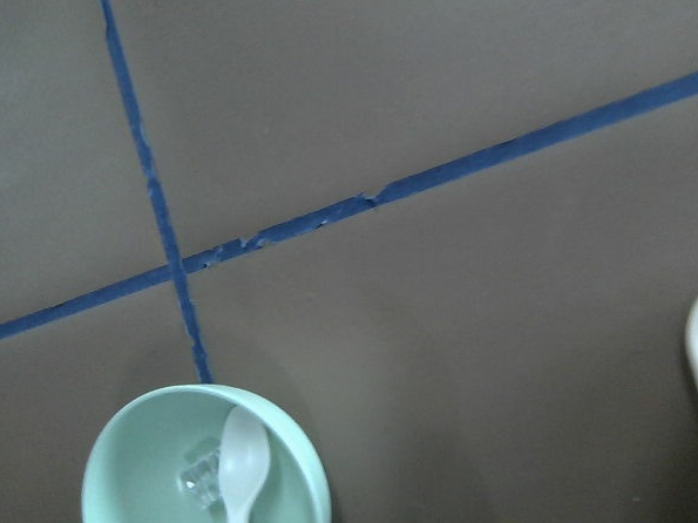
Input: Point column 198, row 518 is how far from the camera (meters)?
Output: Roughly 0.323m.
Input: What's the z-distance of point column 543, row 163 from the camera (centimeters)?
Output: Roughly 26.9cm.
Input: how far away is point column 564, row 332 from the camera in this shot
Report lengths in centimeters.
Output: Roughly 26.8cm.
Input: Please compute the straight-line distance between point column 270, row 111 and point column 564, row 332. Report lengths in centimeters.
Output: Roughly 20.1cm.
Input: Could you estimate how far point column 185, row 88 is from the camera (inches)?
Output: Roughly 13.1in.
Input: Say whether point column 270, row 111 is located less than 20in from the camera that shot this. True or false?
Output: True.
